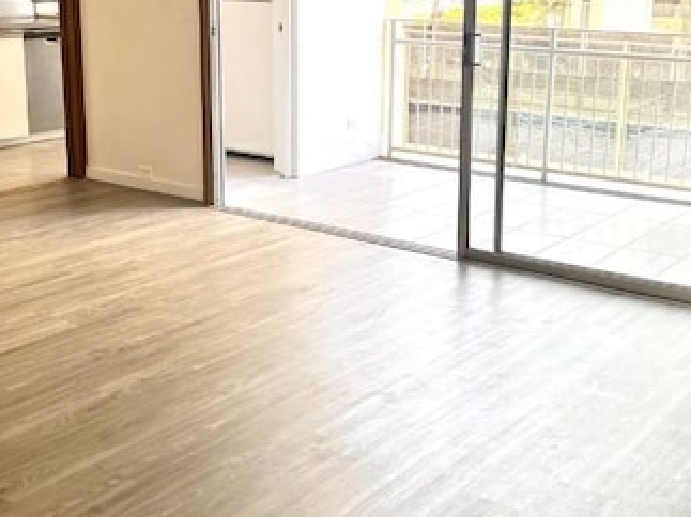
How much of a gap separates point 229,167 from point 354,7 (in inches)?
55.9

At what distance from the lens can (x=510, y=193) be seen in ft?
18.7

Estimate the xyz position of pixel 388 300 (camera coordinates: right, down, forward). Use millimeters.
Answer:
(185, 178, 4382)

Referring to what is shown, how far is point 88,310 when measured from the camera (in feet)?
13.8

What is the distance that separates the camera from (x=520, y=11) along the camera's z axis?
5.20 metres

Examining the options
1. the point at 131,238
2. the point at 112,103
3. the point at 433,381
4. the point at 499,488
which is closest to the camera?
the point at 499,488

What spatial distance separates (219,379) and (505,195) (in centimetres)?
246

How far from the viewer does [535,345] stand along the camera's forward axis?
3.89 meters

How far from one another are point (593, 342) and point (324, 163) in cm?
346

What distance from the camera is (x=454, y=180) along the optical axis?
265 inches

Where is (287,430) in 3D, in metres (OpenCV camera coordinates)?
(-0.18, 0.53, 3.17)

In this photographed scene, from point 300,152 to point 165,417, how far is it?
3754mm

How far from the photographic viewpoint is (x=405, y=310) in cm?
425

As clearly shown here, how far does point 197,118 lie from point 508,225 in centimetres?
196

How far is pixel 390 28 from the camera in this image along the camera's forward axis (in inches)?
285

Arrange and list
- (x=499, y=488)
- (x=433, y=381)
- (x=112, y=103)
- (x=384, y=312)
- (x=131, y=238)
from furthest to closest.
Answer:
(x=112, y=103) → (x=131, y=238) → (x=384, y=312) → (x=433, y=381) → (x=499, y=488)

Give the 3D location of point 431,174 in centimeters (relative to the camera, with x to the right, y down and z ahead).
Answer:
(59, -58, 695)

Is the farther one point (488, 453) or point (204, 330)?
point (204, 330)

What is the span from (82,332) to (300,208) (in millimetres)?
2229

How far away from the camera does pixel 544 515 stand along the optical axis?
270 centimetres

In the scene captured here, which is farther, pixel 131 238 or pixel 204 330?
pixel 131 238

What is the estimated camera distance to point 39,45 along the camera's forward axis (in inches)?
298
